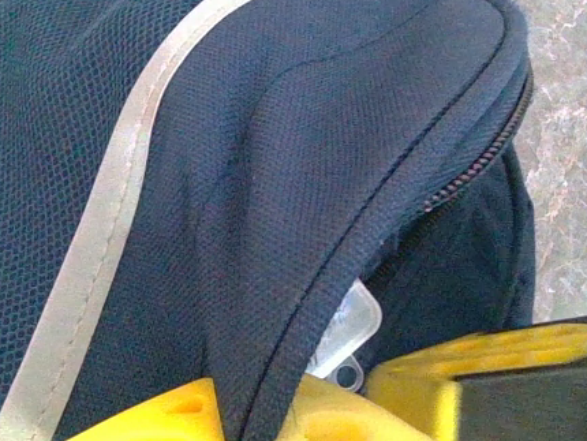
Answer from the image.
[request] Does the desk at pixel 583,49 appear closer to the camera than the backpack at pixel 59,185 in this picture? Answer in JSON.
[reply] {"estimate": false}
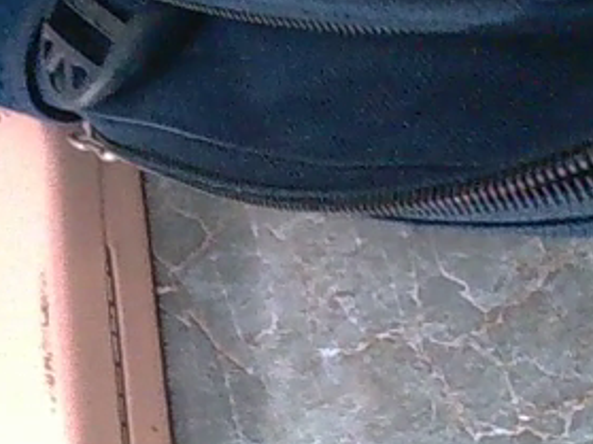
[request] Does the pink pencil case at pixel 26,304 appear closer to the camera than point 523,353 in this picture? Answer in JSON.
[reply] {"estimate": false}
